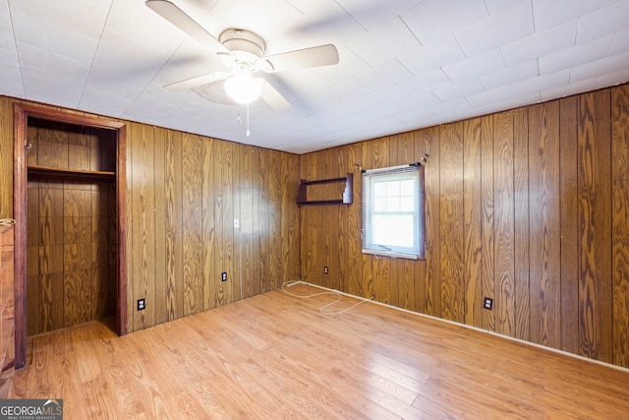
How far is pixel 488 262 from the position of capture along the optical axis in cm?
262

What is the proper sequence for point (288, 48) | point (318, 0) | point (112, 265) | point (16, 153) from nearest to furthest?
point (318, 0) < point (288, 48) < point (16, 153) < point (112, 265)

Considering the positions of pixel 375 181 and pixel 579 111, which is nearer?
pixel 579 111

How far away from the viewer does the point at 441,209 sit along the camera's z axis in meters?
2.94

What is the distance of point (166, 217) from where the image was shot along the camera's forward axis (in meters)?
2.98

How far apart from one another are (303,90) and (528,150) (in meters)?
2.15

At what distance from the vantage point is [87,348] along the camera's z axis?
237 cm

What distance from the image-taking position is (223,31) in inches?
54.1

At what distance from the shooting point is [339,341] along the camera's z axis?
2.48 meters

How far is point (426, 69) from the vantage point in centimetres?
177

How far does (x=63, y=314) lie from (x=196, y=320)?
53.7 inches

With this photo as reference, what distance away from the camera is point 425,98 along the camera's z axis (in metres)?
2.25

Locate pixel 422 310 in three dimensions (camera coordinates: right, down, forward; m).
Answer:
(1.28, 1.19, 3.07)

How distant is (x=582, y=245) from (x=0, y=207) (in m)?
4.81

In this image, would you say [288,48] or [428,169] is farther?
[428,169]

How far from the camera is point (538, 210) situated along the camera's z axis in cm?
236

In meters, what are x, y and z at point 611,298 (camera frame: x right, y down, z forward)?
(2.37, 0.71, 2.05)

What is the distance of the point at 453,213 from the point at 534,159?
2.78ft

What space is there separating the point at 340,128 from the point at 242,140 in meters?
1.39

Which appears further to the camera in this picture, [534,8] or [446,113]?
[446,113]

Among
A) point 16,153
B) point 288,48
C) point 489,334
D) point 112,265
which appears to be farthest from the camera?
point 112,265

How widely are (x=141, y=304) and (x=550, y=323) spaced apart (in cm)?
400

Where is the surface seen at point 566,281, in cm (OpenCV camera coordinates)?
(218, 62, 223)
